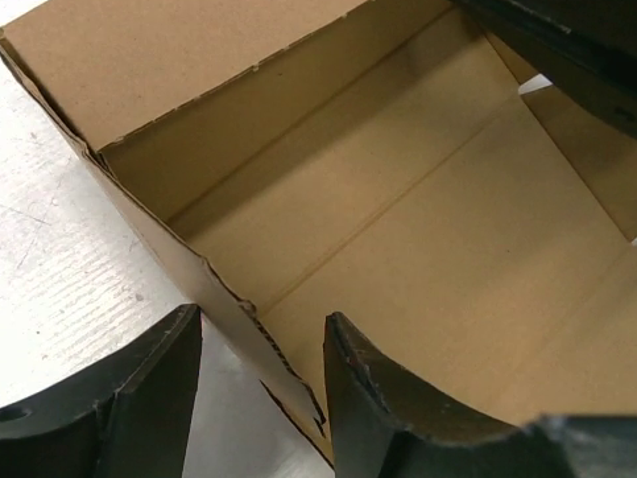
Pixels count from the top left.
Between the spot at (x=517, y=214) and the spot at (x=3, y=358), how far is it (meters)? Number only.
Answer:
0.216
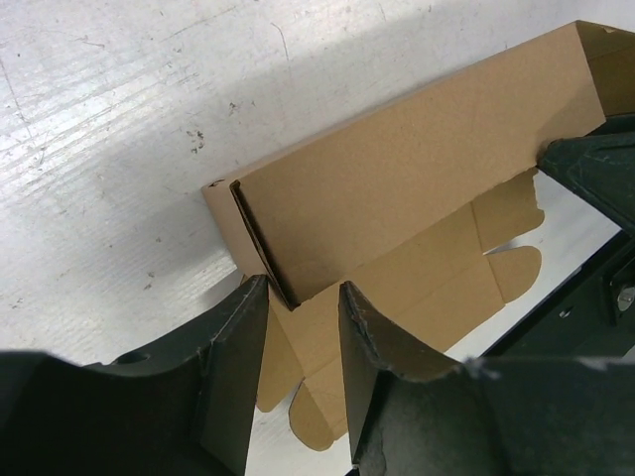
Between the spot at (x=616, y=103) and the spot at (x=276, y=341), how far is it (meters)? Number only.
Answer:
0.225
